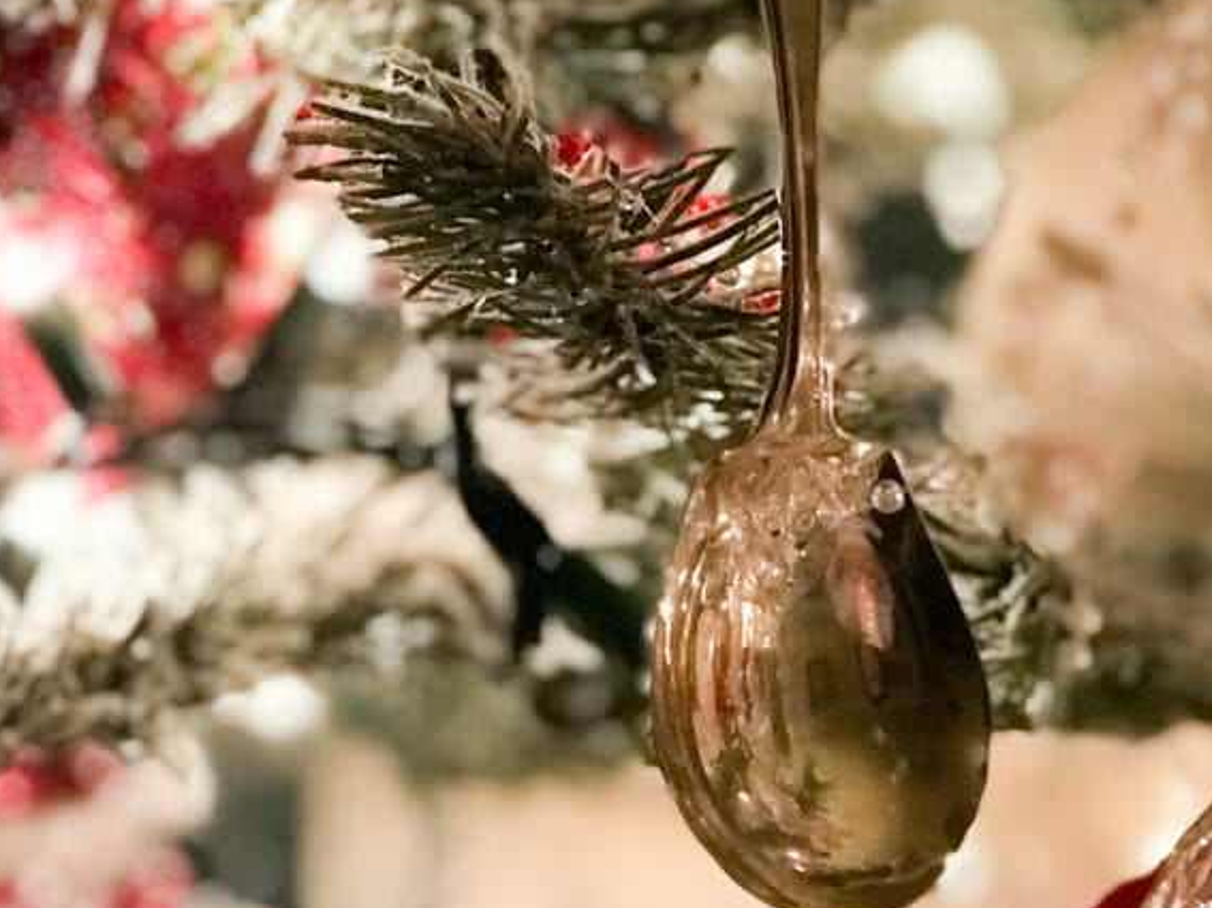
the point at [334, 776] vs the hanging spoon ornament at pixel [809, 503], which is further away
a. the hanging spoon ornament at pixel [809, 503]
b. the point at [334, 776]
b.
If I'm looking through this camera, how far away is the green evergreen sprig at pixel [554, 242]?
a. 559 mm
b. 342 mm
b.
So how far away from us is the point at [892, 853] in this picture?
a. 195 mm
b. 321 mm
b.
